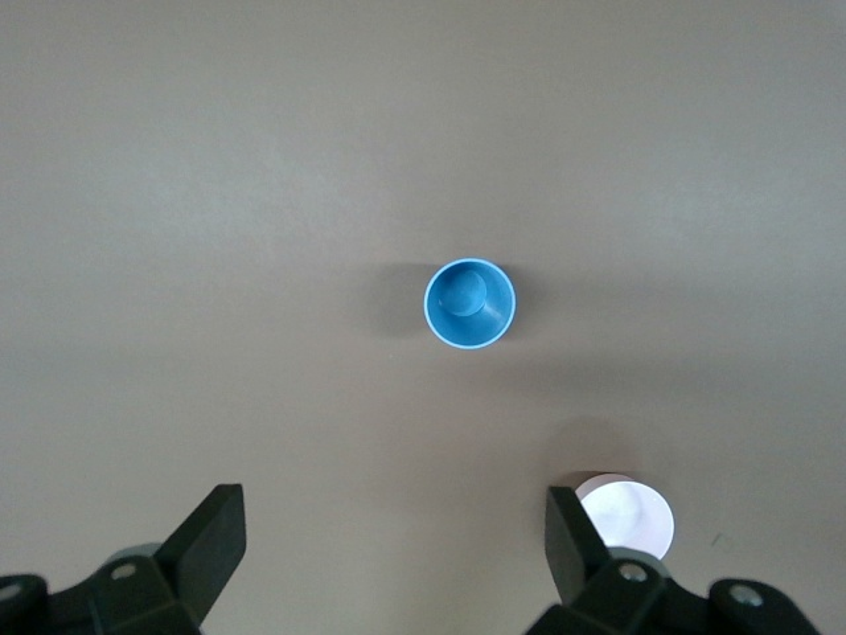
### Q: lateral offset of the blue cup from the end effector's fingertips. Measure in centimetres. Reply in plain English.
5.8 cm right, more or less.

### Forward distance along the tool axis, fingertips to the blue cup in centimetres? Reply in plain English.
Roughly 40.5 cm.

